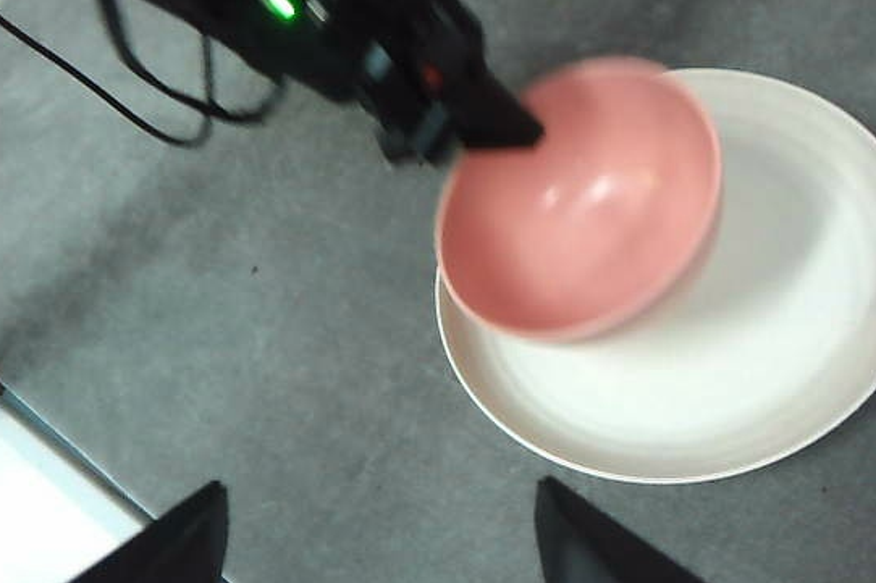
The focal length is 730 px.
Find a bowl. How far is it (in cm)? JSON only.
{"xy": [577, 204], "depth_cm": 33.9}
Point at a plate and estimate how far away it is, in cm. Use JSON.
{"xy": [753, 365], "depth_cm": 31.3}
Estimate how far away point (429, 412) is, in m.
0.370
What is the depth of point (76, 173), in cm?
57.7
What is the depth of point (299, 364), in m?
0.415
